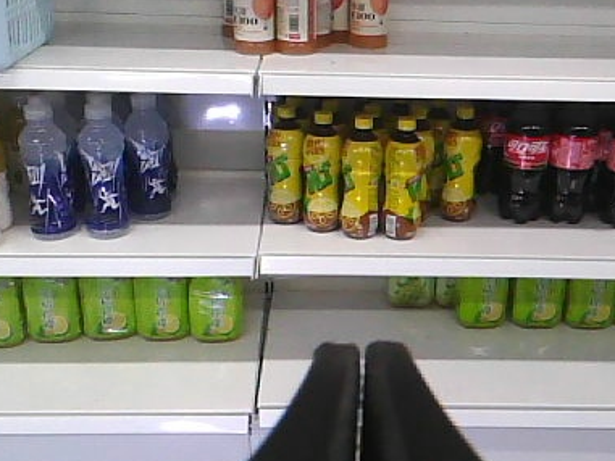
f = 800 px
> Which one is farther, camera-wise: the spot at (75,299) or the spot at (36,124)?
The spot at (75,299)
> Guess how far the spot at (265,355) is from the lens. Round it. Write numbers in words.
Five feet
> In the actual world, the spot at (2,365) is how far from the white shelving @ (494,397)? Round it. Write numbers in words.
Three feet
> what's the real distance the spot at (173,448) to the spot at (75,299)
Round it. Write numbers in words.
One foot
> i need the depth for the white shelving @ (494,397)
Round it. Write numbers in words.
Four feet
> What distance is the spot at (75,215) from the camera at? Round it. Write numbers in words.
Four feet
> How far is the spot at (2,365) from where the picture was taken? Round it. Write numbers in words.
Five feet
